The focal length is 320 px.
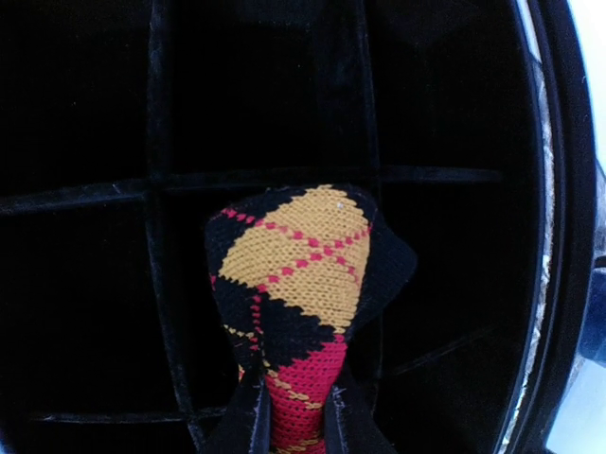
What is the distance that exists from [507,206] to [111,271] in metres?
0.194

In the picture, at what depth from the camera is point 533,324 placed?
123mm

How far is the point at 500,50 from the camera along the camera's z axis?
0.392ft

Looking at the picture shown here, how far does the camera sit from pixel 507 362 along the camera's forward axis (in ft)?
0.432

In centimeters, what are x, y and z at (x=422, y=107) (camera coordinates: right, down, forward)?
(7.6, -7.0, 17.4)

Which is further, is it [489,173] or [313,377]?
[489,173]

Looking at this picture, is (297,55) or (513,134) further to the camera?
(297,55)

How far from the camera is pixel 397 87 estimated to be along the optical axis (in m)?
0.169

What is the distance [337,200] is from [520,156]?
0.107m

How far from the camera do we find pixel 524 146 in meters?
0.120

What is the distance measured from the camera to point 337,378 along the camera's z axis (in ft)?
0.232

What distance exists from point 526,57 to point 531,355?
5.68 inches

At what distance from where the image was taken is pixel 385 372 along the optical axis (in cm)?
12.5

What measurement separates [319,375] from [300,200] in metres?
0.041

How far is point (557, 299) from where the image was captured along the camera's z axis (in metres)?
0.117

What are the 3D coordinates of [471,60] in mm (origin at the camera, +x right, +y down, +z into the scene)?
(93, -87, 137)

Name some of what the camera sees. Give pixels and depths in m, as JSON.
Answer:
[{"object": "rolled red-and-orange sock", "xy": [298, 285], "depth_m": 0.070}]

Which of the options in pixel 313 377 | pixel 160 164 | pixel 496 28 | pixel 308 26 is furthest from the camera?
pixel 308 26
